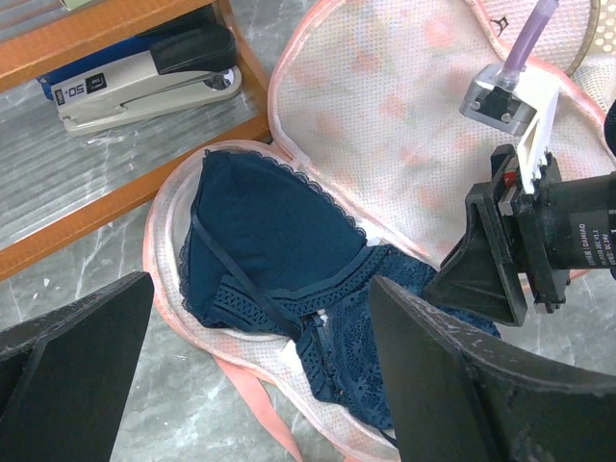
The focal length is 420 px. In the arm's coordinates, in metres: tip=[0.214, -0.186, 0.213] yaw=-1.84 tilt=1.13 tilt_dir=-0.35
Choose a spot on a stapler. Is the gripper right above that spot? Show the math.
Stapler: at (150, 72)
Where the gripper would land: (229, 309)
Gap right in the image ≈ -0.068 m
Gap up in the image ≈ 0.172 m
Image right, in the arm's axes = (cos(yaw), sin(yaw)) = (cos(-1.84), sin(-1.84)) = (-0.266, -0.964)
Image up, in the arm's axes = (-sin(yaw), cos(yaw)) = (0.964, -0.266)
Move = gap right * image right + gap up * image up = -0.068 * (-0.266, -0.964) + 0.172 * (0.964, -0.266) = (0.184, 0.020) m
Goal = tip + move = (0.214, -0.186) + (0.184, 0.020) = (0.398, -0.166) m
Distance to move = sqrt(0.184^2 + 0.020^2) = 0.185 m
Lined up (within 0.02 m)? 0.185 >= 0.02, so no
